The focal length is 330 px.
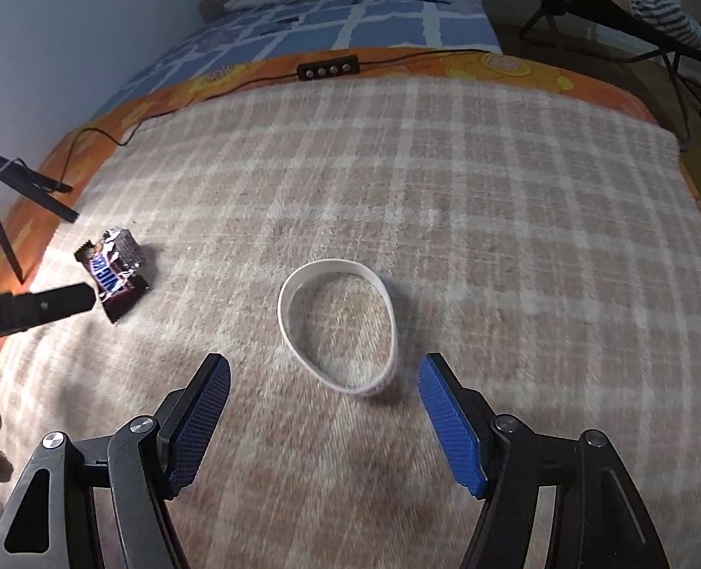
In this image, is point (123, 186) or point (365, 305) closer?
point (365, 305)

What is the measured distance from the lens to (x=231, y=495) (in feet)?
0.425

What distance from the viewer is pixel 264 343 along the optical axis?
16.7 centimetres

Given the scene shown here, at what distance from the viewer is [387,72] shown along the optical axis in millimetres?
295

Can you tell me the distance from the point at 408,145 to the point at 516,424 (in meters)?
0.201

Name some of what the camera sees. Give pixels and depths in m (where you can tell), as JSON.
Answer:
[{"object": "folding chair", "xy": [609, 13]}, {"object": "black tripod", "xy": [36, 196]}, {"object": "white paper ring", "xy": [338, 322]}, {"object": "wrapper", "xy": [114, 271], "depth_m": 0.191}, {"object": "switch box", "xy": [328, 67], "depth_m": 0.304}]

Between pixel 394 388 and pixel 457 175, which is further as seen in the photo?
pixel 457 175

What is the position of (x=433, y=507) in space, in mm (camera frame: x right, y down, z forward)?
(38, 96, 117)

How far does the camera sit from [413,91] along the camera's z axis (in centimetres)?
25.2

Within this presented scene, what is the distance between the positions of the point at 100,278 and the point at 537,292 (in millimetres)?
281

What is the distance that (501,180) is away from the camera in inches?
7.66

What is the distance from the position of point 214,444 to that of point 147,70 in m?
1.036

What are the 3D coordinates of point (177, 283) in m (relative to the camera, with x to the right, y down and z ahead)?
(-0.114, 0.000, 0.198)

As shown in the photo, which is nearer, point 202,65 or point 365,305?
point 365,305

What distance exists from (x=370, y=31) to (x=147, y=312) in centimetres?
52.8

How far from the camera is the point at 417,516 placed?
11.6 centimetres

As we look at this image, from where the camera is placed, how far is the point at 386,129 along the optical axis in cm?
23.5

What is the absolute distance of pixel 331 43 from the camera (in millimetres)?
428
